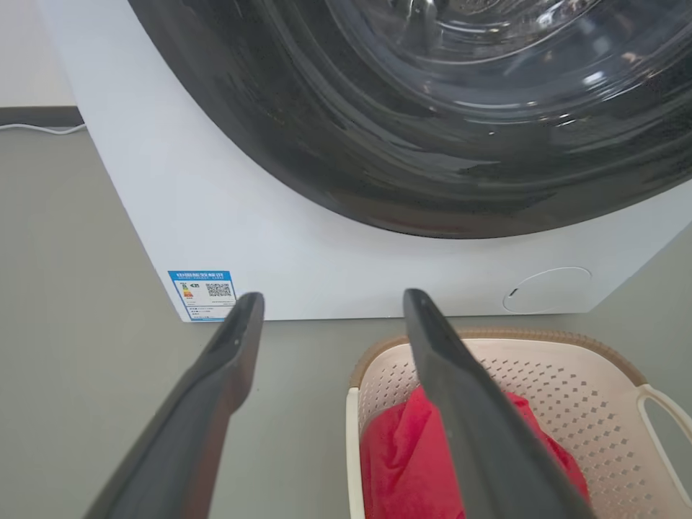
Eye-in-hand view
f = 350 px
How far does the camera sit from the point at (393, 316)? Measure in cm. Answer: 54.8 cm
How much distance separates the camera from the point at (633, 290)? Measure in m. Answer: 0.654 m
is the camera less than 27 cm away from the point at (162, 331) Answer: no
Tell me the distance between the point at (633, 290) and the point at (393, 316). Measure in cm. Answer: 47.7 cm
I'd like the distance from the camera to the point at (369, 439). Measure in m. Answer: 0.396 m
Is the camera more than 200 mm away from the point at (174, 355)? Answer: yes
